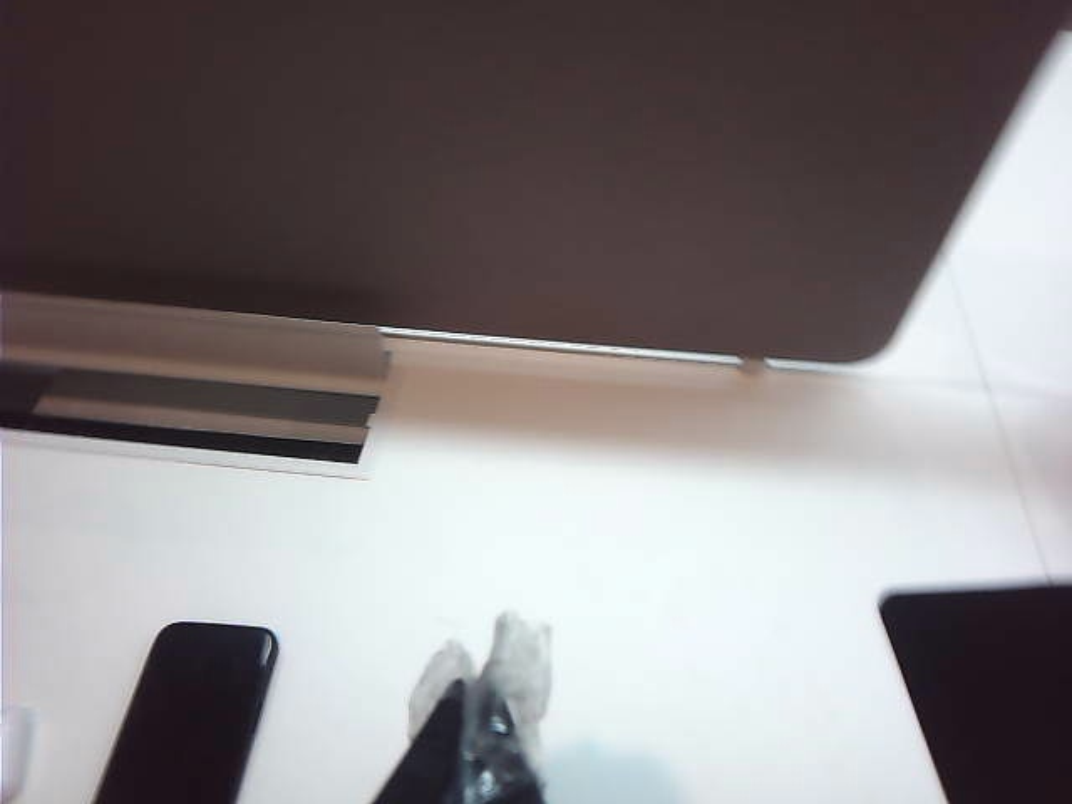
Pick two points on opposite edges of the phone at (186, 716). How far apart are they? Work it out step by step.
Real size ~ 8.5 cm
Opposite edges: (131, 701), (253, 736)
Size in pixels = sqrt((253 - 131)**2 + (736 - 701)**2) = 127 px
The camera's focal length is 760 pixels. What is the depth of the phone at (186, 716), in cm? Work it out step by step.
Distance from the camera = focal length * real size / size in pixels = 760 * 8.5 / 127 = 50.9 cm
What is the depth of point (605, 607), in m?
0.536
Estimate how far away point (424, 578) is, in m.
0.549
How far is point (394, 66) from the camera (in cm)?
46.9
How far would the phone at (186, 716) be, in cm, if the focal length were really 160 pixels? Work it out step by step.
Distance from the camera = focal length * real size / size in pixels = 160 * 8.5 / 127 = 10.7 cm
